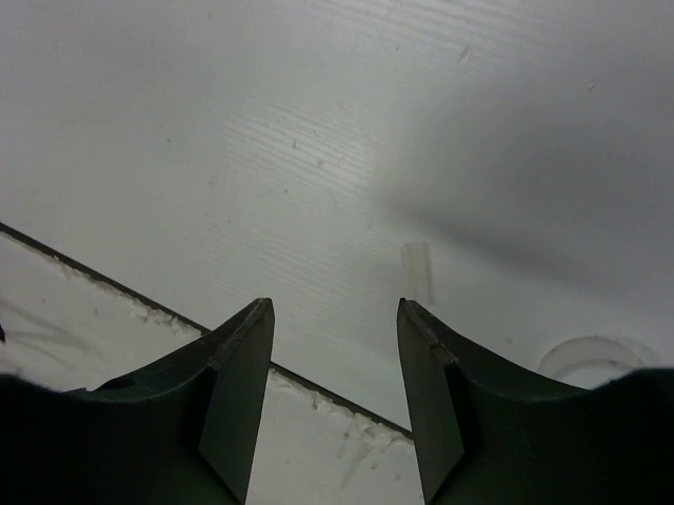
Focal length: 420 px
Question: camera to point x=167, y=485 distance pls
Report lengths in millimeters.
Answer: 66 millimeters

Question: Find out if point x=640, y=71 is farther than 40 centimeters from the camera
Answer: no

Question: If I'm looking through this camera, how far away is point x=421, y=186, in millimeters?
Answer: 207 millimeters

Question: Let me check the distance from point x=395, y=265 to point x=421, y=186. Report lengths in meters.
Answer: 0.046 meters

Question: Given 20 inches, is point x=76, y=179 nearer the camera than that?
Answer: yes

